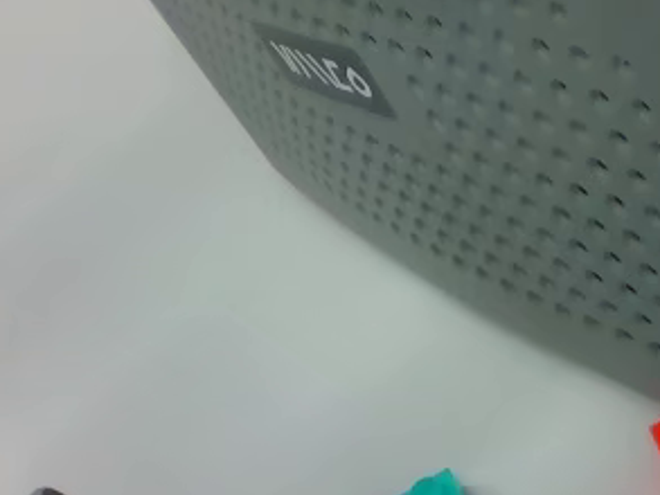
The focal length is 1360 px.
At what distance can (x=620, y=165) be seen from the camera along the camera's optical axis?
0.843ft

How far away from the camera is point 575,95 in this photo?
249 mm

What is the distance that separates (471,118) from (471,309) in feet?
0.434

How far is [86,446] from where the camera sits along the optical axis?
0.461 m

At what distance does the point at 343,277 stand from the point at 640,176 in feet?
0.681

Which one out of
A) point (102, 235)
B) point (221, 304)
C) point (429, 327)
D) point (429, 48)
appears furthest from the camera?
point (102, 235)

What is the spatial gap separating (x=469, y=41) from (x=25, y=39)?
505mm

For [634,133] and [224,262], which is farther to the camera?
[224,262]

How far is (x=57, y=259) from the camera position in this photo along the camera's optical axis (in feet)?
1.823

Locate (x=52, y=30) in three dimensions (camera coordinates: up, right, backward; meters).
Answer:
(0.113, -0.144, -0.721)

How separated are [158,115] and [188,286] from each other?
0.415ft

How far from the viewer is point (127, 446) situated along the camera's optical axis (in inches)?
17.74

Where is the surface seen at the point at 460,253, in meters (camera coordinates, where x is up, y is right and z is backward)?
(-0.001, 0.035, -0.361)

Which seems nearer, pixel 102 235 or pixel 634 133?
pixel 634 133

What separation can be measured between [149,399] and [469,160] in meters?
0.193

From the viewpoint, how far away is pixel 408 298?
431mm

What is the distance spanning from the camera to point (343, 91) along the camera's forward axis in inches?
13.31

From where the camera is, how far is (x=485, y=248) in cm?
34.3

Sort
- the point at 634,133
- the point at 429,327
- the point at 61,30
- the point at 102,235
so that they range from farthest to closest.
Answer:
the point at 61,30 → the point at 102,235 → the point at 429,327 → the point at 634,133

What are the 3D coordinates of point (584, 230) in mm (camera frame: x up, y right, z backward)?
(4, 55, -290)

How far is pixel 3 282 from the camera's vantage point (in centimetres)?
56.4

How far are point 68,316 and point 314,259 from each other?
0.109 m
